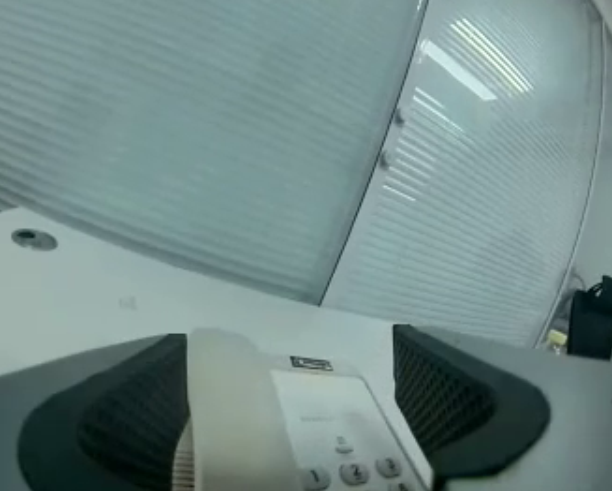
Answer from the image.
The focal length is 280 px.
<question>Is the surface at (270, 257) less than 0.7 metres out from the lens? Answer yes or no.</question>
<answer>Yes</answer>
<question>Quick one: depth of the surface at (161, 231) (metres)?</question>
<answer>0.463 metres</answer>
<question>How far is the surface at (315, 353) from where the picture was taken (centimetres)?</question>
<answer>41.2 centimetres</answer>
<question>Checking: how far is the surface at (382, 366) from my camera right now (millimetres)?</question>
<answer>454 millimetres</answer>
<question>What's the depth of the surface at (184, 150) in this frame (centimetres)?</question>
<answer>43.2 centimetres</answer>
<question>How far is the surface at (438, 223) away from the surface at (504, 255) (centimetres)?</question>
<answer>32.4 centimetres</answer>
